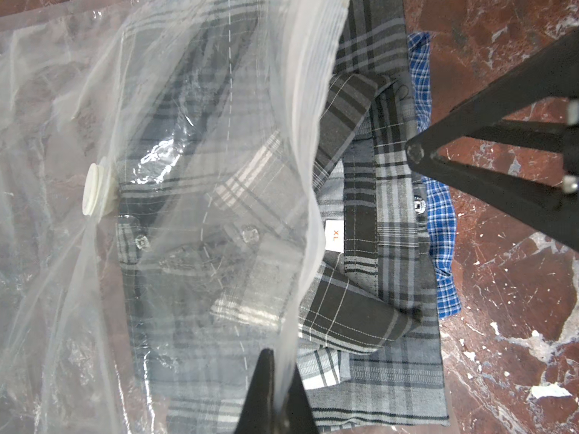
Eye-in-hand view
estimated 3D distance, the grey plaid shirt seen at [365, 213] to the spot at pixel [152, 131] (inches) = 6.6
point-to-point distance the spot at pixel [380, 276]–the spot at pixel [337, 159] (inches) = 3.4
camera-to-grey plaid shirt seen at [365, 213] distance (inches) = 7.6
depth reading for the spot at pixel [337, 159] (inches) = 7.2
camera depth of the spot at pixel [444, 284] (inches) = 8.1
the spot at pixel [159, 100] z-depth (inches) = 7.1
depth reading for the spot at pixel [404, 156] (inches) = 7.2
